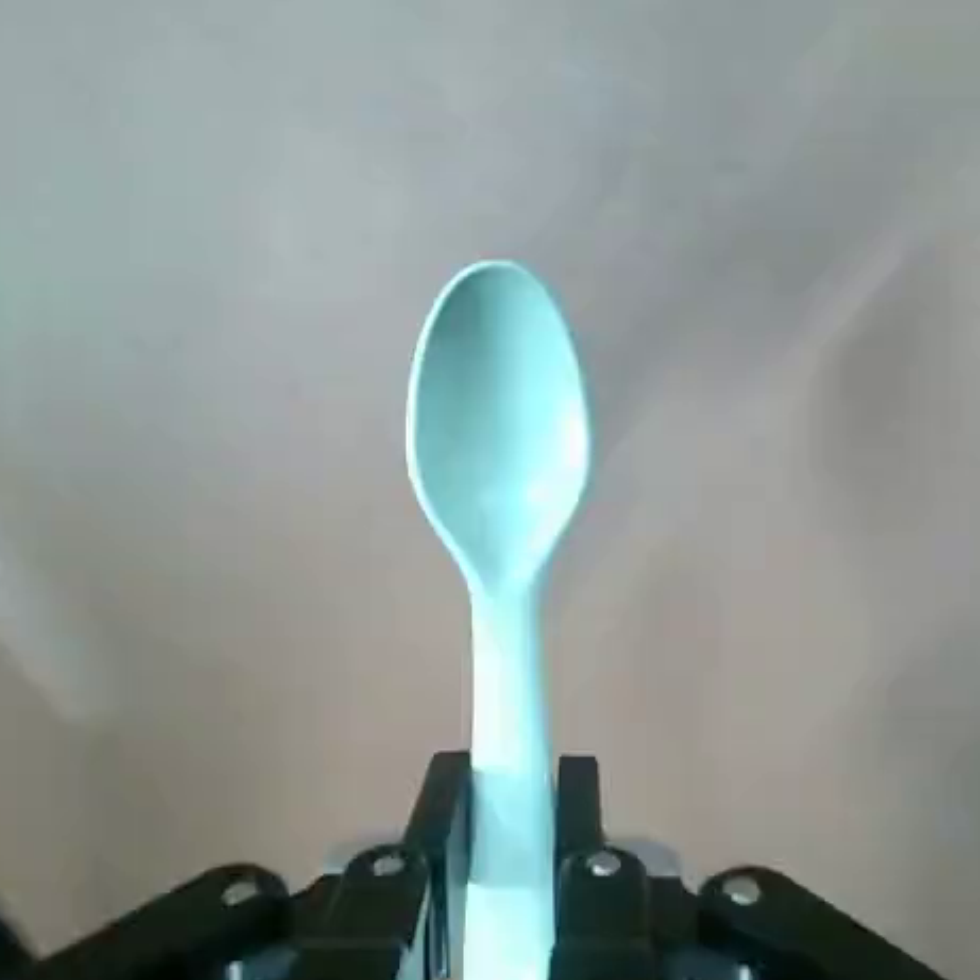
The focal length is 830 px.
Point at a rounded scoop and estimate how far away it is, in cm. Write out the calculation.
Position in the image: (498, 421)
Edge pixels: (498, 262), (498, 585)
Size in pixels = 585 − 262 = 323 px
Actual size ≈ 5.8 cm
Depth = focal length × actual size ÷ size in pixels = 830 × 5.8 ÷ 323 = 14.9 cm
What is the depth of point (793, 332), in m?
0.186
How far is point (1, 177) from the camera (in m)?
0.318
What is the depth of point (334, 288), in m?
0.250
